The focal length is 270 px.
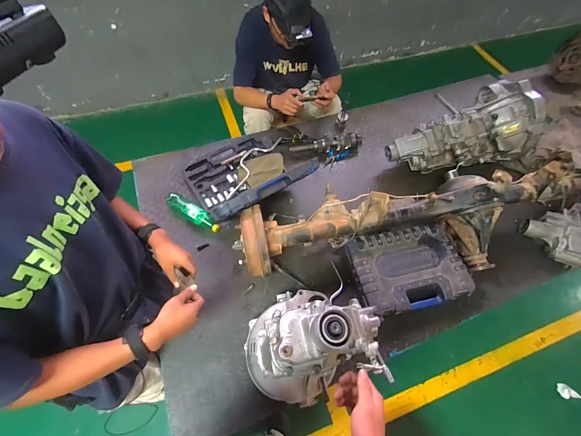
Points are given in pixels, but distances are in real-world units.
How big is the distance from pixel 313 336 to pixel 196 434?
1.755 ft

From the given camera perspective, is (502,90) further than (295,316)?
Yes

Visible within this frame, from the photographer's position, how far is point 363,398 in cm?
42.9

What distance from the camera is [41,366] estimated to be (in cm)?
44.5

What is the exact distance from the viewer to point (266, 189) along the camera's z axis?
2.770 ft

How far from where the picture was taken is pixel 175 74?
2.447m

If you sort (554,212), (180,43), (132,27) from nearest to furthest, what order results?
(554,212)
(132,27)
(180,43)

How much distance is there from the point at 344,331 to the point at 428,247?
0.656 metres

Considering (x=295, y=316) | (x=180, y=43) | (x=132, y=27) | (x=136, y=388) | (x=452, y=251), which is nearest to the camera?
(x=295, y=316)

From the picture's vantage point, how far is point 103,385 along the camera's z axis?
65.2 centimetres

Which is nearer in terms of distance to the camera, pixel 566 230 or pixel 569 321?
pixel 566 230

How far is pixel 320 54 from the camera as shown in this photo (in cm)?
143.2

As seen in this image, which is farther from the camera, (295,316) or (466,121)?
(466,121)

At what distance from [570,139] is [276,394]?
1709 millimetres

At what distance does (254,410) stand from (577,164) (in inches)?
61.12

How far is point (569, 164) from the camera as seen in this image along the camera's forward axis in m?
1.099

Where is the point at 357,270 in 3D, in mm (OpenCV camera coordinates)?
(226, 176, 916)

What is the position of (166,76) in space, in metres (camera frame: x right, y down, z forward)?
(-1.101, -1.252, 2.413)

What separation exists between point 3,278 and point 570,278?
116.05 inches

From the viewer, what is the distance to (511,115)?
1084 millimetres

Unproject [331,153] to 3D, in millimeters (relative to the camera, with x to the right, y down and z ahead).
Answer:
(190, -300, 1263)

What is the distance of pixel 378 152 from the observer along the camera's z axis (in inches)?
52.31

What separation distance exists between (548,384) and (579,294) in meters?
0.955
